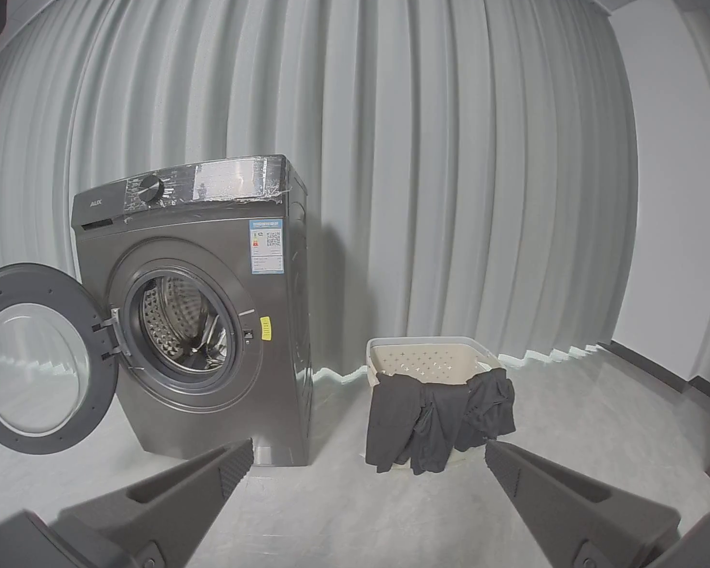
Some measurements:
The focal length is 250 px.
Check whether the distance from the camera to the clothes @ (436, 420) exceeds 370 mm.
Answer: yes
How far back from the lens is the basket @ (427, 356)?
Answer: Maybe 817 mm.
Determine the distance from the basket @ (427, 356) to the clothes @ (436, 420).
Answer: I get 308 mm.
I want the one farther from the camera, the point at (564, 325) or the point at (203, 115).
Answer: Farther: the point at (564, 325)
